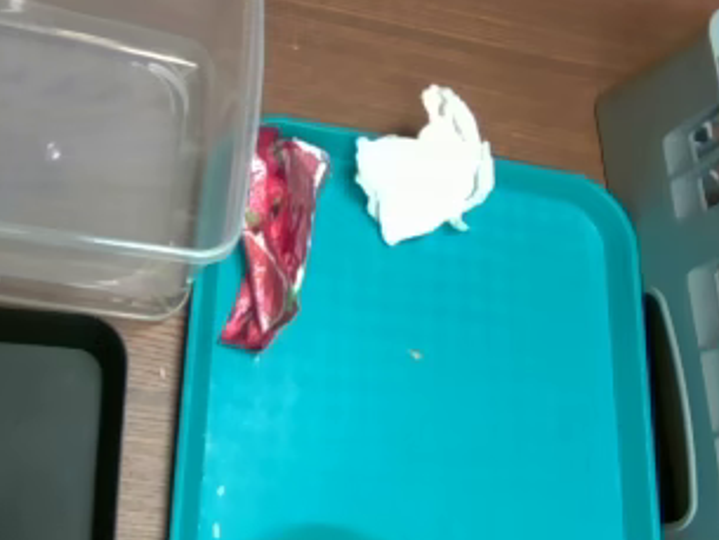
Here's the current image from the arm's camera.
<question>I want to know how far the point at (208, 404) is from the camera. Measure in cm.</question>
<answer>42.4</answer>
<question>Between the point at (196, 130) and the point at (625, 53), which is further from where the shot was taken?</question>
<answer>point at (625, 53)</answer>
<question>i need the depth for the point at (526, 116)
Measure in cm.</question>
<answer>58.6</answer>
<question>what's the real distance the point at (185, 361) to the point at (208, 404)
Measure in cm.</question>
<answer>2.8</answer>
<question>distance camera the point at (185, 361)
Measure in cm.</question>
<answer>42.6</answer>
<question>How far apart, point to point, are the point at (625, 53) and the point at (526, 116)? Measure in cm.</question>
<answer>12.0</answer>
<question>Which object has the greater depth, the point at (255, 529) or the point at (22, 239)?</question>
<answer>point at (255, 529)</answer>
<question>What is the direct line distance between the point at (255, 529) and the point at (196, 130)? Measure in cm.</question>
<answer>24.1</answer>
